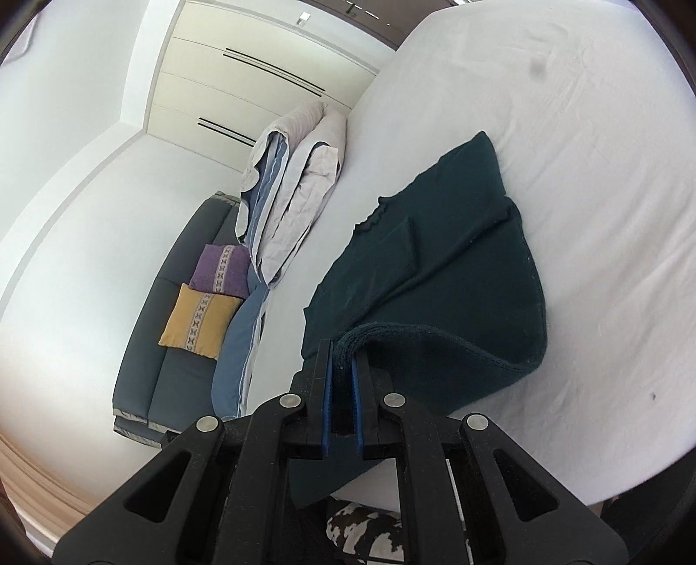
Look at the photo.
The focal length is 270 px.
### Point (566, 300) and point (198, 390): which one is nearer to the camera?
Point (566, 300).

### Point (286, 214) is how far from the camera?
Estimated at 1.036 m.

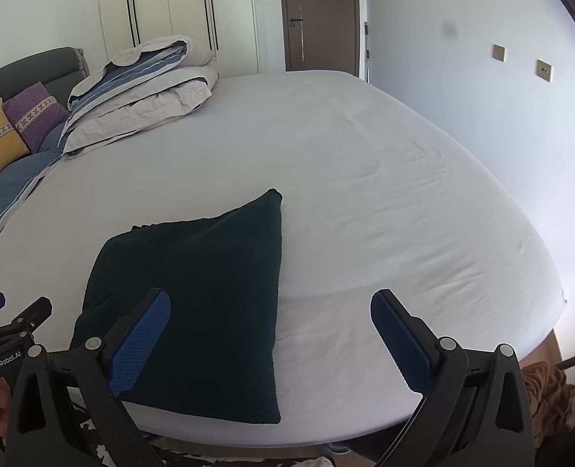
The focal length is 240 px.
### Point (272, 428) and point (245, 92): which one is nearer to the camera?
Point (272, 428).

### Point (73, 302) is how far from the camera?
Estimated at 0.271 m.

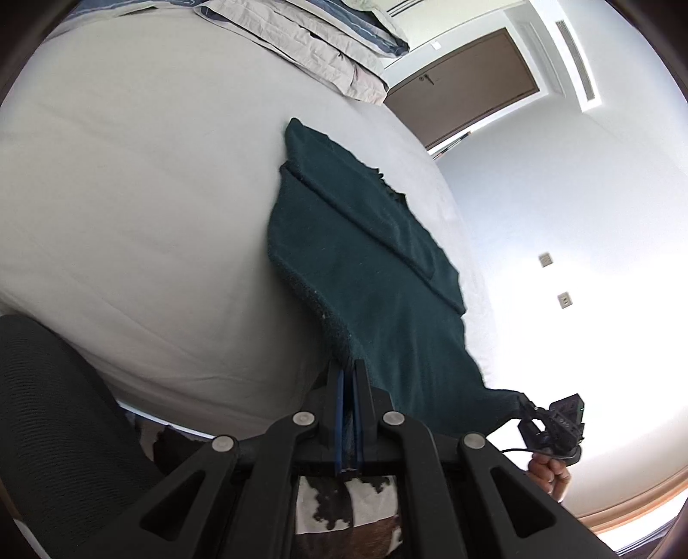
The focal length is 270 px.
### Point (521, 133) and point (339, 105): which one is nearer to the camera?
Point (339, 105).

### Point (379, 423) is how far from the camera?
Estimated at 0.075 m.

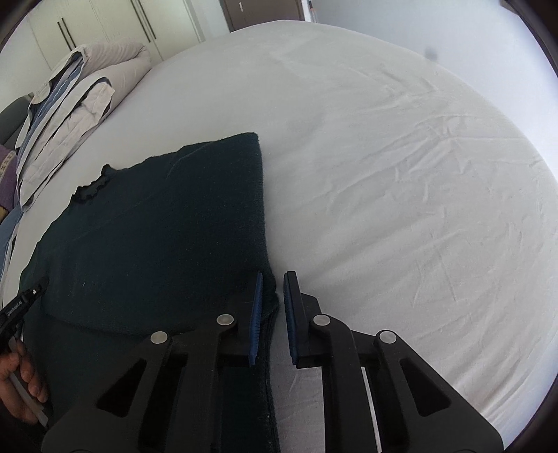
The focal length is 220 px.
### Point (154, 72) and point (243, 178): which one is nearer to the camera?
Point (243, 178).

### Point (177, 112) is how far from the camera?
Estimated at 0.310 m.

